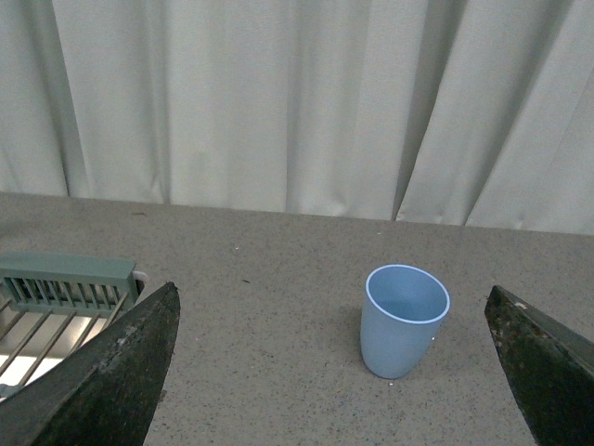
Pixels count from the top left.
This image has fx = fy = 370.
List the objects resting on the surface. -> A blue cup and a grey-green slotted rack
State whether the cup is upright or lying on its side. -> The cup is standing upright.
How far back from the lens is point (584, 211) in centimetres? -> 63.4
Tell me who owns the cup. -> The photo can't show who owns the cup.
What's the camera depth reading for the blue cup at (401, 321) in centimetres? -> 32.2
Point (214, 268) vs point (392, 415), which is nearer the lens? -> point (392, 415)
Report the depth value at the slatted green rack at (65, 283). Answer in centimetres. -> 48.7
